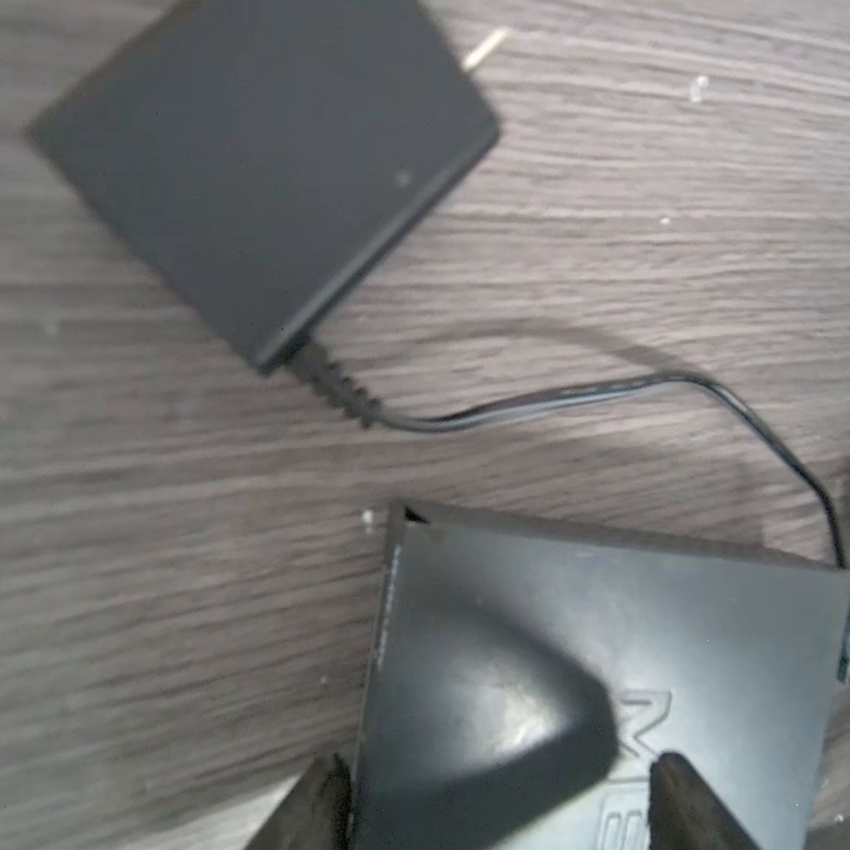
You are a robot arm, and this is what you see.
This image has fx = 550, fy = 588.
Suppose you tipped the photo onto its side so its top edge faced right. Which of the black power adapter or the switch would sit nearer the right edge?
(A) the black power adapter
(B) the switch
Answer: (A) the black power adapter
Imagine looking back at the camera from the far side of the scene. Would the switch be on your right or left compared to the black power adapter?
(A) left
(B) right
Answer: (A) left
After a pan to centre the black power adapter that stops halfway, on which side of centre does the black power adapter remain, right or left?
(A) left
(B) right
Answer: (A) left
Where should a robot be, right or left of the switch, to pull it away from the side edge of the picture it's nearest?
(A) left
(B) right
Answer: (A) left
